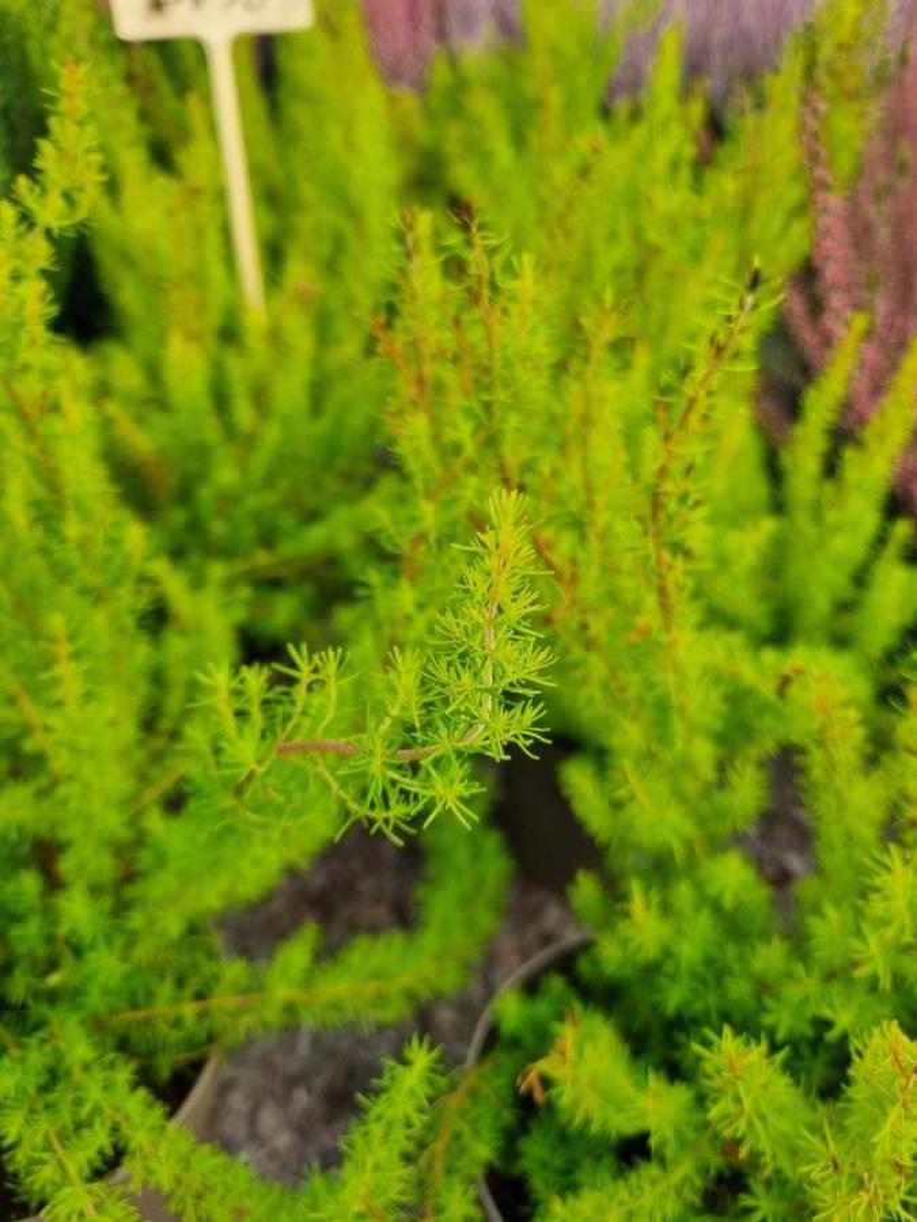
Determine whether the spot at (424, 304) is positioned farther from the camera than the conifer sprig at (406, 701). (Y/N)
Y
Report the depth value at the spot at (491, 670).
22.2 cm
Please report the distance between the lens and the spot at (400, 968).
31.8 cm
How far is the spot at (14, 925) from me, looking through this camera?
30.4 cm
